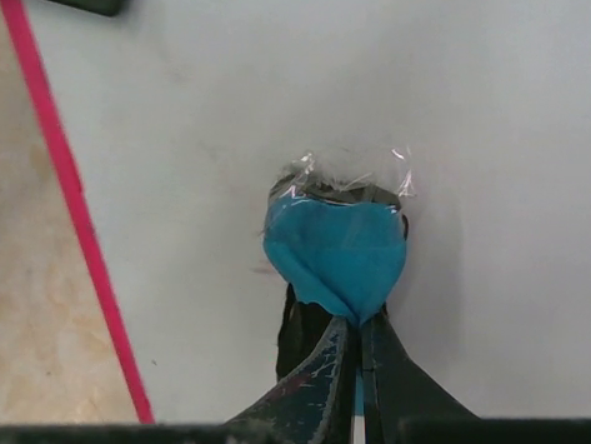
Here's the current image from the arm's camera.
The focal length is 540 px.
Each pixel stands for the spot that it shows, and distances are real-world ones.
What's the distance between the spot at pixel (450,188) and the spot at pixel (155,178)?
approx. 7.7 centimetres

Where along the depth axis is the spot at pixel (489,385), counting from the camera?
approx. 14.8 centimetres

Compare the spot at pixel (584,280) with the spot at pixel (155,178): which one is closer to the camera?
the spot at pixel (584,280)

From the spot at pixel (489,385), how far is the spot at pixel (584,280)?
approx. 4.3 centimetres

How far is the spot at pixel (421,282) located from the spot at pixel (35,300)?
approx. 26.1 centimetres

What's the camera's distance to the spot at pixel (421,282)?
approx. 14.5 centimetres

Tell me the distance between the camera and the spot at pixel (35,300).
approx. 33.1 centimetres

